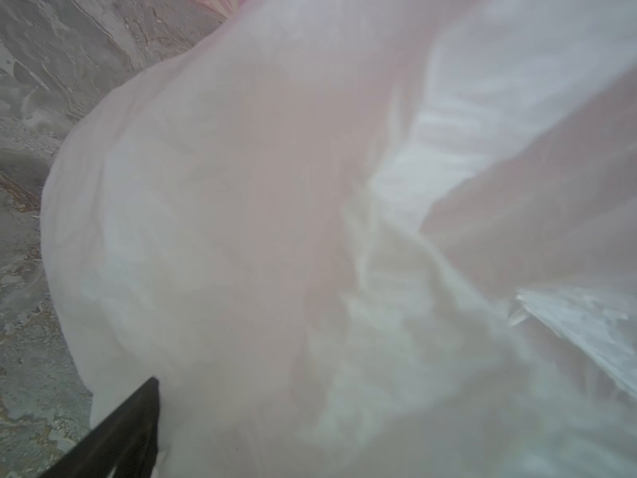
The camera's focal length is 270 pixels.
- How far off is the spot at 11,267 from whoever took this picture? Report lengths in centimeters. Leave out the unit.
= 18.3
- Determine whether the spot at 133,398 is located at a distance greater than 3 cm from the camera.
= Yes.
- the spot at 32,380 further from lens than the spot at 40,150
= No.
- camera to the spot at 69,124 distance pls
Report lengths in centimeters. Leave out the unit.
= 23.4
- Depth reading at the spot at 52,347? Report lengths in centimeters. Leave out the unit.
= 18.2
- What's the depth to the spot at 40,190? Report lengths in centimeters. Leave out the unit.
= 20.7
